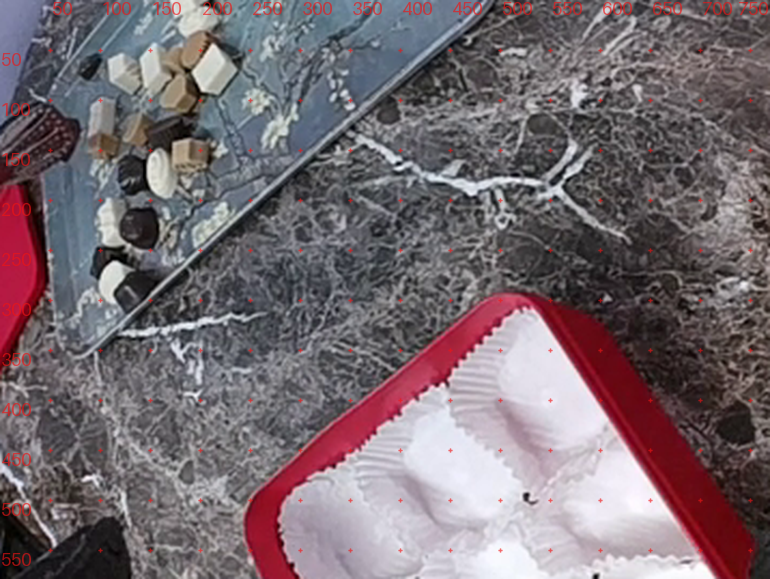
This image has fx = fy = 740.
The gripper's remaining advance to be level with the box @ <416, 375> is 18.3 cm.
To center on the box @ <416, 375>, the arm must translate left.
